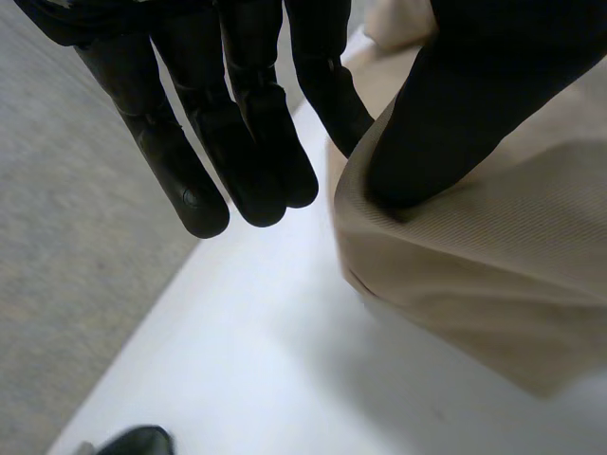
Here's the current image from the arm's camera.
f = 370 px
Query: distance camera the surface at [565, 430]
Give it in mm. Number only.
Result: 122
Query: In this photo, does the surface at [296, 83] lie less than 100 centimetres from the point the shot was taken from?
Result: yes
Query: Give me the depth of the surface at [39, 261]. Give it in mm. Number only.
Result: 509
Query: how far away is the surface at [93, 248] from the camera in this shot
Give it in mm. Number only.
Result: 542
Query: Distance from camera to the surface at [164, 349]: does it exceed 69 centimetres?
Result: no
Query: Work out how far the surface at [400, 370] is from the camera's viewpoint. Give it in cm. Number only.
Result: 18.1
